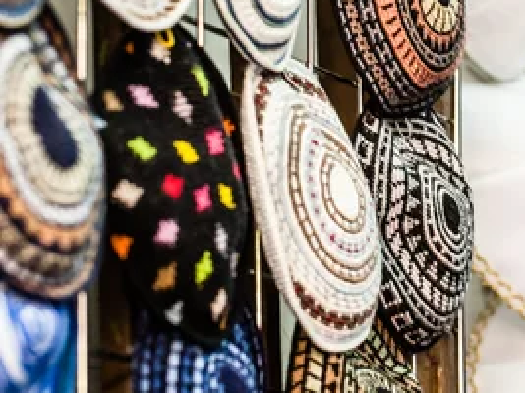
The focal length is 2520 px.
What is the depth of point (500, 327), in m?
1.793
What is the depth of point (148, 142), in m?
1.285
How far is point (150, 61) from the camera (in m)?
1.317
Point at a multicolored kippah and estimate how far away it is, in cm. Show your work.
Position in the image: (172, 179)
Edges: (156, 34), (199, 340)
Apparent size = sqrt((199 - 156)**2 + (340 - 34)**2) = 309 px
Physical size ~ 15.9 cm
Depth = focal length * physical size / apparent size = 2520 * 15.9 / 309 = 129.7 cm
